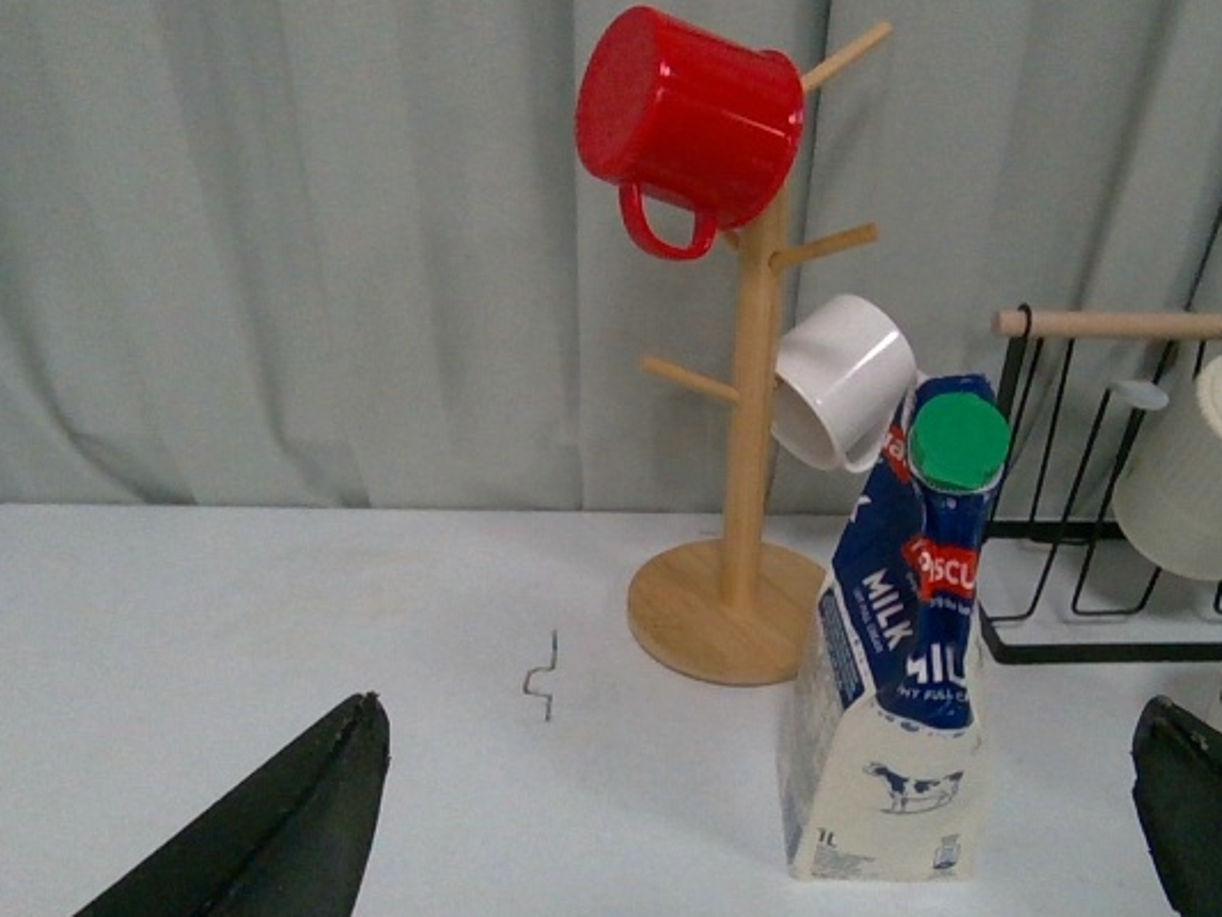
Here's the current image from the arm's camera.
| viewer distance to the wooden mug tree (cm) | 52 |
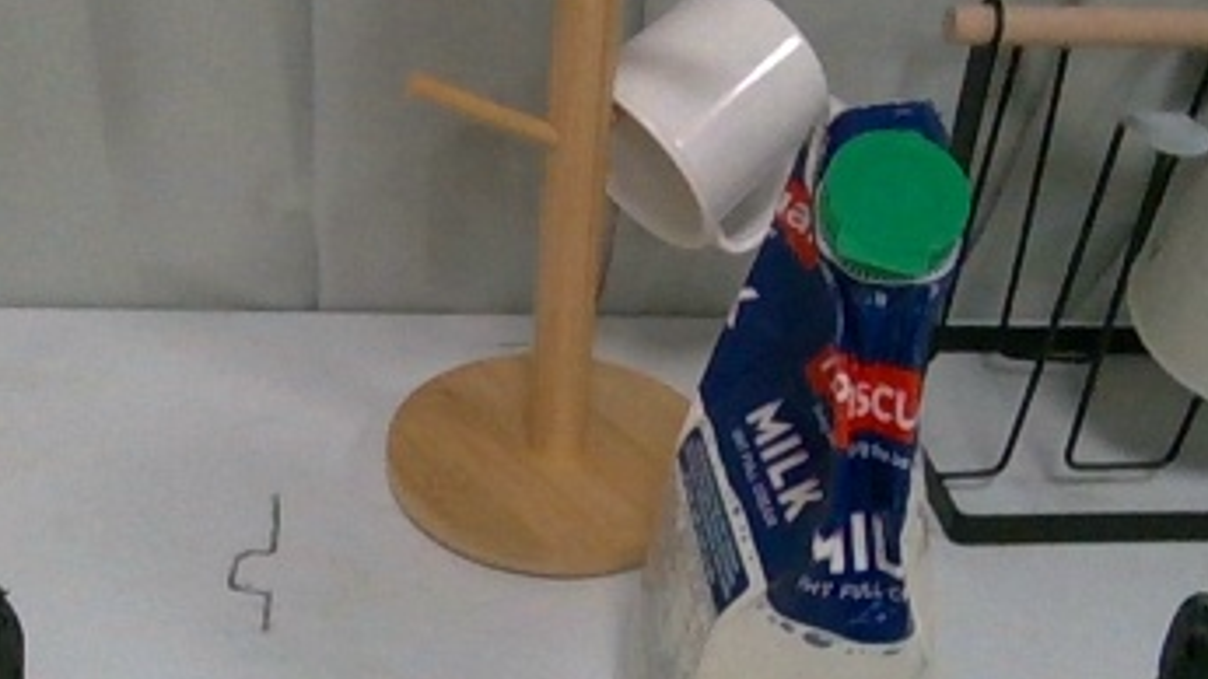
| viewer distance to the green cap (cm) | 29 |
